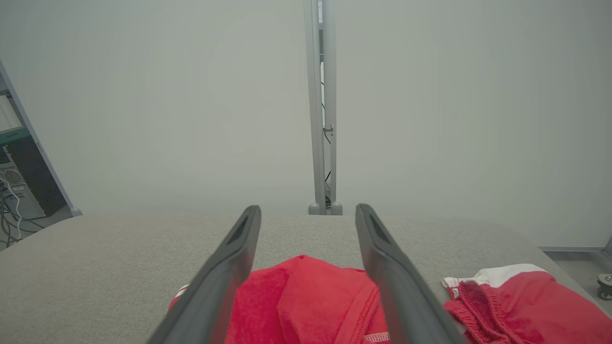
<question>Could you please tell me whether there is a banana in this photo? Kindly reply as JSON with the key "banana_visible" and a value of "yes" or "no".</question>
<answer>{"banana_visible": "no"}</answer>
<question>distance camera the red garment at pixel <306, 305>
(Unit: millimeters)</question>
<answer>approx. 217 mm</answer>
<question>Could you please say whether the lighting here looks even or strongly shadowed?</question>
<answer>Even, soft lighting</answer>
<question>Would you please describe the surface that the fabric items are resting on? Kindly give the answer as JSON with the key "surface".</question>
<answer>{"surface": "speckled grey tabletop"}</answer>
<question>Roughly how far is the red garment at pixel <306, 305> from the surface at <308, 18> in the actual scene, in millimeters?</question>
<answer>approx. 656 mm</answer>
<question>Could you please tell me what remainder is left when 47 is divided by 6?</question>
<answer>The remainder is 5.</answer>
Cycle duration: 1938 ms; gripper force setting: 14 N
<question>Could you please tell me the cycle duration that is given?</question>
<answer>1938 ms</answer>
